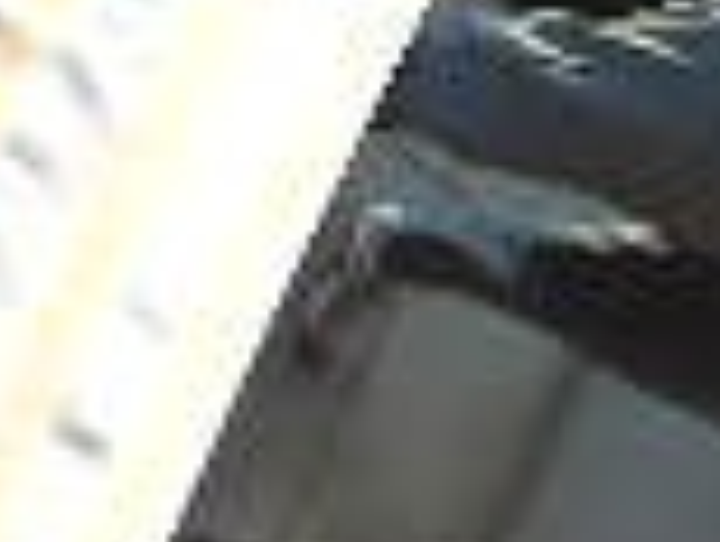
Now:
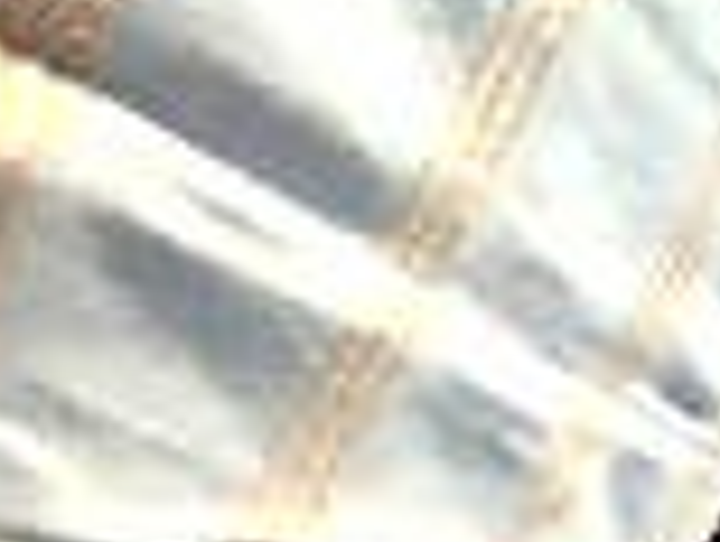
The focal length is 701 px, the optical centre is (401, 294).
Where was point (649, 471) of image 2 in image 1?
out of view
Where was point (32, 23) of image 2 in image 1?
out of view
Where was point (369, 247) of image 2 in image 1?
out of view
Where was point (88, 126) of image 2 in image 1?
out of view
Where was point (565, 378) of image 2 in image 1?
out of view
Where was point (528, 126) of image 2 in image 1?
out of view
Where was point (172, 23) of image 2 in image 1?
out of view
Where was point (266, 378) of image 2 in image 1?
out of view
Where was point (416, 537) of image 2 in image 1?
out of view
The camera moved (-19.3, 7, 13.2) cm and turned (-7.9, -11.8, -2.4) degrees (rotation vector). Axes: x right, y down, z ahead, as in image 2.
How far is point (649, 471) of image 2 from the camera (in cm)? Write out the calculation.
In image 1: out of view, so can't triangulate
Depth: about 17.2 cm
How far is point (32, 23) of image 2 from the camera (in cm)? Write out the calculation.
In image 1: out of view, so can't triangulate
Depth: about 7.3 cm
